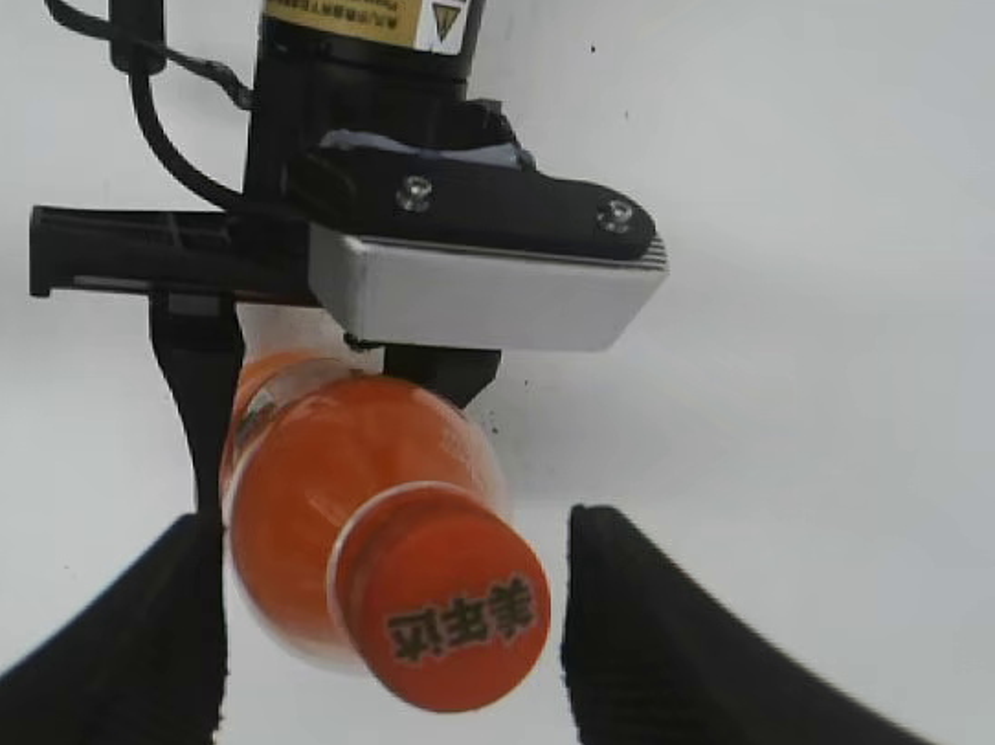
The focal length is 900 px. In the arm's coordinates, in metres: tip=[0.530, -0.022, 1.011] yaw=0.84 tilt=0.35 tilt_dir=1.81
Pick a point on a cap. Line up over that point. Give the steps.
Cap: at (445, 615)
Going straight down, the gripper lands at: (315, 440)
Error right in the image ≈ 0.014 m
Error up in the image ≈ -0.018 m
Image right, in the arm's axes = (cos(yaw), sin(yaw)) = (cos(0.84), sin(0.84)) = (0.667, 0.745)
Image up, in the arm's axes = (-sin(yaw), cos(yaw)) = (-0.745, 0.667)
Move = error right × image right + error up × image up = 0.014 × (0.667, 0.745) + (-0.018) × (-0.745, 0.667) = (0.023, -0.002) m
Target = tip + move = (0.530, -0.022) + (0.023, -0.002) = (0.553, -0.024) m
Length of the move = √(0.023² + (-0.002)²) = 0.023 m
Lined up already (within 0.02 m)? 0.023 ≥ 0.02, so no
